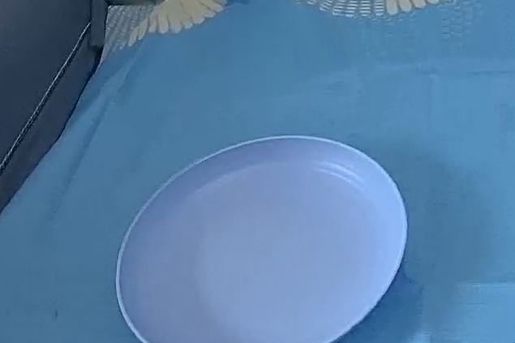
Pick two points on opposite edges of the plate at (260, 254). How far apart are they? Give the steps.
True span: about 19.7 cm
Edge pixels: (122, 316), (399, 195)
Apparent span = sqrt((399 - 122)^2 + (316 - 195)^2) = 302 px
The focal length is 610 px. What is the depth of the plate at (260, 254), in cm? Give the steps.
Depth = focal length * true span / apparent span = 610 * 19.7 / 302 = 39.8 cm
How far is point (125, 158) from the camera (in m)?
0.527
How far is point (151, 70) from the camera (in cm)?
61.4
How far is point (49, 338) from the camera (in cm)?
41.7
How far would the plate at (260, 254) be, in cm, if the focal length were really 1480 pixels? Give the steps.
Depth = focal length * true span / apparent span = 1480 * 19.7 / 302 = 96.5 cm
